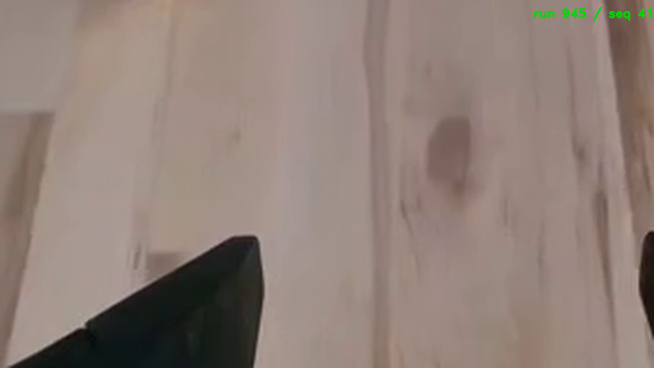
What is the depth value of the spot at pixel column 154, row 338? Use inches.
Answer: roughly 2.9 inches
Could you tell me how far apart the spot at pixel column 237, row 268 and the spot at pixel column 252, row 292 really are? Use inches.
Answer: roughly 0.3 inches
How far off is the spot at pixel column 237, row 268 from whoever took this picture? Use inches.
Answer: roughly 3.7 inches
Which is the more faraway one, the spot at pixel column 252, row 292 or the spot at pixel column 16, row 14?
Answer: the spot at pixel column 16, row 14
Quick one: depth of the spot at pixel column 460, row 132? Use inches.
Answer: roughly 10.6 inches
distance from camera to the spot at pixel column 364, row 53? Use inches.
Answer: roughly 11.2 inches
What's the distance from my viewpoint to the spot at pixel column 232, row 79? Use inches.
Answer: roughly 11.3 inches
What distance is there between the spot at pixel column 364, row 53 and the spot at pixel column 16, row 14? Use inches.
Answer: roughly 5.8 inches
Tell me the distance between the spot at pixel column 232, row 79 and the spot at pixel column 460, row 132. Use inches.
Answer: roughly 3.7 inches
